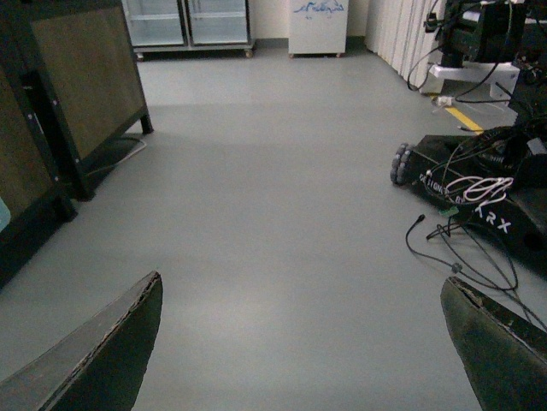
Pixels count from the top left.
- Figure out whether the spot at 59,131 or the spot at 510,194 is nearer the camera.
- the spot at 510,194
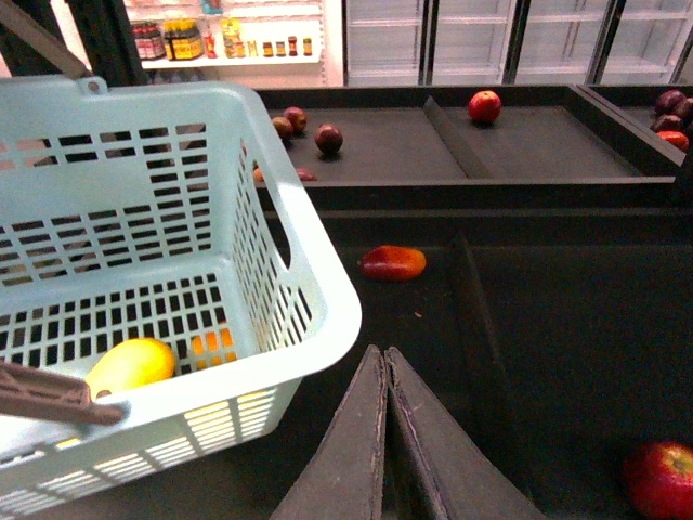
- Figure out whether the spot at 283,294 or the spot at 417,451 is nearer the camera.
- the spot at 417,451
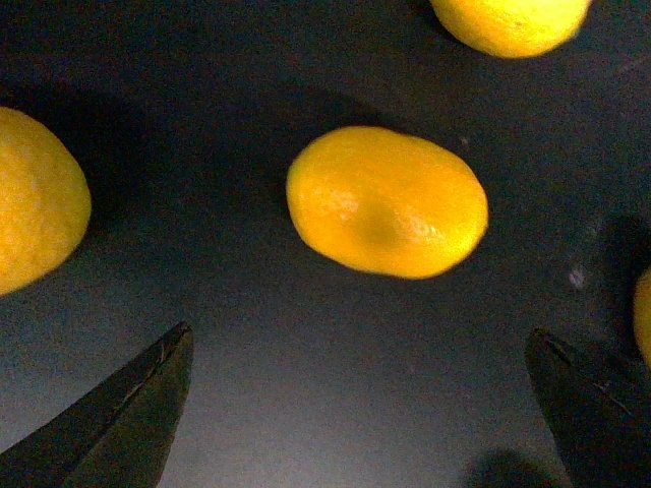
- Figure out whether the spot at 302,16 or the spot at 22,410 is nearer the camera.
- the spot at 22,410
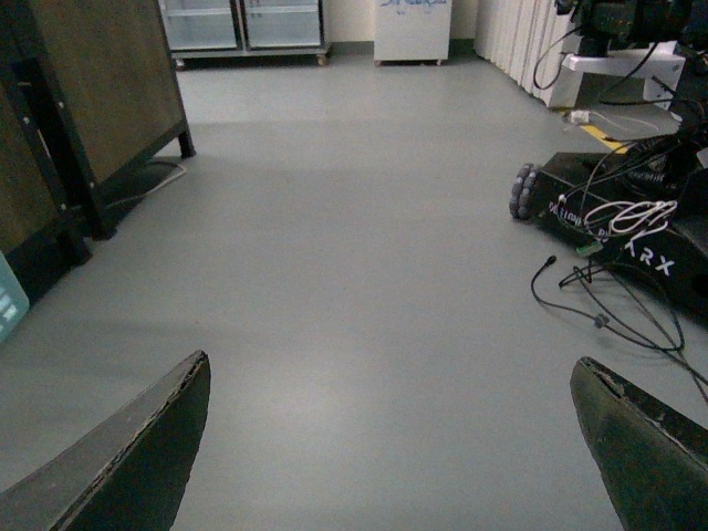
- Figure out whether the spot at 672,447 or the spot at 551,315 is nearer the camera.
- the spot at 672,447
